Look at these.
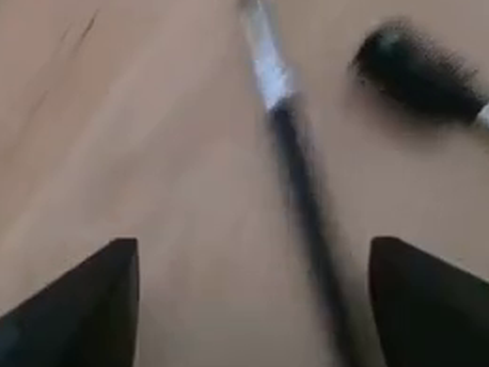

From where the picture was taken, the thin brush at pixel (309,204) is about 13.2 centimeters away.
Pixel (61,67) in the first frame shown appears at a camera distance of 14.8 centimeters.
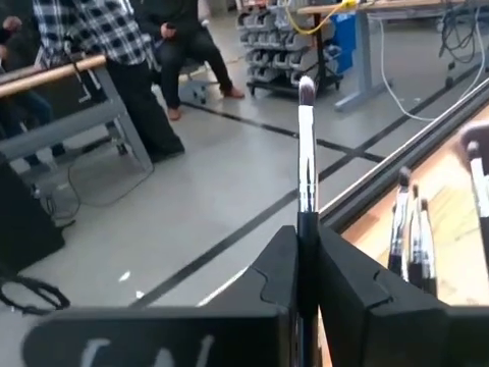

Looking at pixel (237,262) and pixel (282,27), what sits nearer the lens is pixel (237,262).
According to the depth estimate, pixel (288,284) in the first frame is 12.6 centimeters from the camera.
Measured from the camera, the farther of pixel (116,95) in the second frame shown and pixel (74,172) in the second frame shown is pixel (74,172) in the second frame shown.
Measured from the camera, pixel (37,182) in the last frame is 256.3 centimeters away.
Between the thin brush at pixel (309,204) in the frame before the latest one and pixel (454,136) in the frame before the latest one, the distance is 4.0 centimeters.
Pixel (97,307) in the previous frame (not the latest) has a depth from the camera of 7.7 centimeters.
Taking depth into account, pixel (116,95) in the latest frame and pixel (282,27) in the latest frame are 135.3 centimeters apart.
